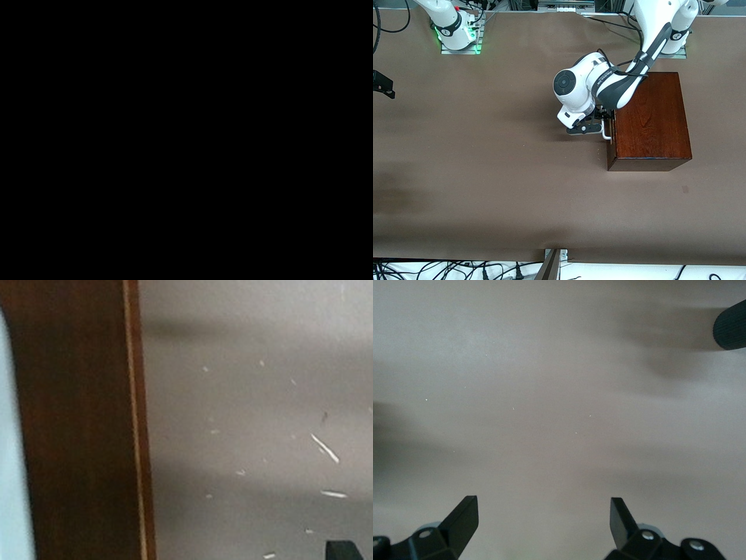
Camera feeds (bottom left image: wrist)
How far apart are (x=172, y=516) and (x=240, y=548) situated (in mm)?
39

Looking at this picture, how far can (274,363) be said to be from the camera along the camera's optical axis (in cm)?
25.4

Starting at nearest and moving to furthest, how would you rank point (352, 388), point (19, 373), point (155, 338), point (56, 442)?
point (19, 373)
point (56, 442)
point (352, 388)
point (155, 338)

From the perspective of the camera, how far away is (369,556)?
0.872 ft

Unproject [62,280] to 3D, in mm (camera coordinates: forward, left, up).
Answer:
(207, 47, 53)

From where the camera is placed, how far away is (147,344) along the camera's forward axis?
0.274 meters

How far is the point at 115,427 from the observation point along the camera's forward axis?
0.259 m

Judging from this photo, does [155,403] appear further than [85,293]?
Yes

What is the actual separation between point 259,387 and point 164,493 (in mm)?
79

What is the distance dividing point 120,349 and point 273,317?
2.87 inches

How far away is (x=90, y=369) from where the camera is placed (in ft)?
0.772

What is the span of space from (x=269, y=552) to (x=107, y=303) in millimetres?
146

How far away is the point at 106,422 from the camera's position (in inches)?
9.90

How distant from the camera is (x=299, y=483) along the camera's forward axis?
26.8 centimetres

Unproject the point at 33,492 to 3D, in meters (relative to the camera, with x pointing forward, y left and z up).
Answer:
(0.202, 0.054, -0.025)

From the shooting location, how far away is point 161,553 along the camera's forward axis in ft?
1.017

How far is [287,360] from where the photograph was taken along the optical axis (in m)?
0.251

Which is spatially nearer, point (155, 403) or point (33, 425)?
point (33, 425)

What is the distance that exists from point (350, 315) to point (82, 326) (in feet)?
0.374

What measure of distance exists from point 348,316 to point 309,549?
11.5 cm

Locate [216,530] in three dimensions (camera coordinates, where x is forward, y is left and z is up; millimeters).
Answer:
(293, -16, -56)

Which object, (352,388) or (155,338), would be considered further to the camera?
(155,338)

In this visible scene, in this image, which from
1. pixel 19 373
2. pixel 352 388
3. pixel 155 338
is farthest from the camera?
pixel 155 338
